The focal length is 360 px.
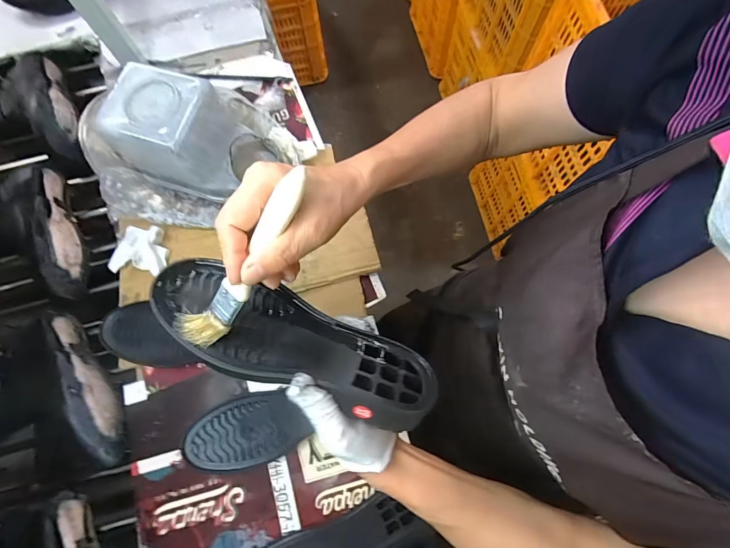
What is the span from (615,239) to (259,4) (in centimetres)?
70.3

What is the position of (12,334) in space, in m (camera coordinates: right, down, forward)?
(-0.478, 0.082, 0.487)

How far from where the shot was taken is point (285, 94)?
1.904 ft

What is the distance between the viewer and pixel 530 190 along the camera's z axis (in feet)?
3.221

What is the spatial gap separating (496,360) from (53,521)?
0.536 m

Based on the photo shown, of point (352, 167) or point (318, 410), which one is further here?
point (352, 167)

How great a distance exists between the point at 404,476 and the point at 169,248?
1.366 feet

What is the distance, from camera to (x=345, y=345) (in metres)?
0.281

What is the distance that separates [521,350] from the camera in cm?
26.1

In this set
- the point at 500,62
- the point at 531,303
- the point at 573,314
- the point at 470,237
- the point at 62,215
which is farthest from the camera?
the point at 470,237

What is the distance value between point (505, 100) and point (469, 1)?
1058 mm

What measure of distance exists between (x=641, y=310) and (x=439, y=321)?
29.8 centimetres

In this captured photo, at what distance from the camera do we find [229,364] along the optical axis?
253 mm

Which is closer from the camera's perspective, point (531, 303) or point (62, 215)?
point (531, 303)

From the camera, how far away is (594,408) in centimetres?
19.9

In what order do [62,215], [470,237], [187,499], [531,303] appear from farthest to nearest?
[470,237] → [62,215] → [187,499] → [531,303]

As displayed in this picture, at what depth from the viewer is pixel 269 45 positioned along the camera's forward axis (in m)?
0.607

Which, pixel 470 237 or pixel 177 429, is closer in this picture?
pixel 177 429

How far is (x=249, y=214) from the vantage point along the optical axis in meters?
0.232

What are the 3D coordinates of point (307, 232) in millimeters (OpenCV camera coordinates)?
(-38, -28, 239)

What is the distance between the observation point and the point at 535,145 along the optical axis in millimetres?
357

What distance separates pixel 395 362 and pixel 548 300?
0.394 feet

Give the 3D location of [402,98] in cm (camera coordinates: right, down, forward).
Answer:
(15.8, -74.7, 152.6)
